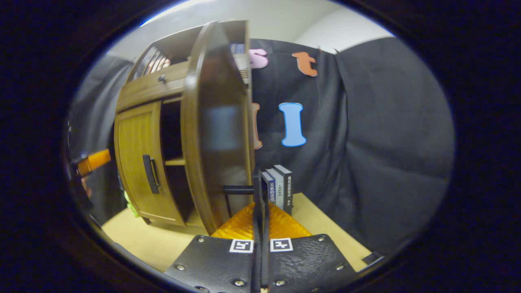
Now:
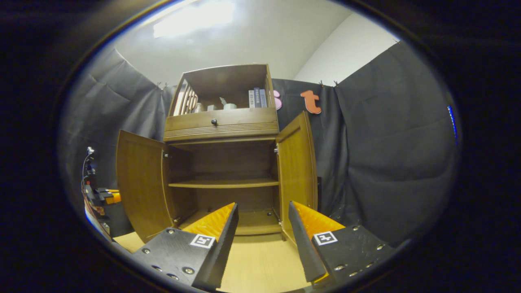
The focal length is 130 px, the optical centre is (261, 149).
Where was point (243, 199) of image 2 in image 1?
hidden
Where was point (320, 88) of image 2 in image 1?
[317, 52]
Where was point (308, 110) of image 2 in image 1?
[302, 71]
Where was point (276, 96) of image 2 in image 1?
[262, 54]
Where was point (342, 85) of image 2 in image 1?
[344, 53]
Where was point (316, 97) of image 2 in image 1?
[311, 60]
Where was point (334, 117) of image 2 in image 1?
[333, 82]
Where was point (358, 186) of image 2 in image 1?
[357, 168]
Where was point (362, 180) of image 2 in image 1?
[362, 162]
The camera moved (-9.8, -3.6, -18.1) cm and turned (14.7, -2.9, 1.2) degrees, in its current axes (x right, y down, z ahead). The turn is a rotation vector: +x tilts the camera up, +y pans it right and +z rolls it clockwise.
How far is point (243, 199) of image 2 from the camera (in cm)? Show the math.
Same point in image 1: hidden, so can't triangulate
Depth by eye ≈ 78.8 cm
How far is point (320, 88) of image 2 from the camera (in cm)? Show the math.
Same point in image 1: (317, 52)
Lens distortion: too large to triangulate
Depth by eye ≈ 105.8 cm
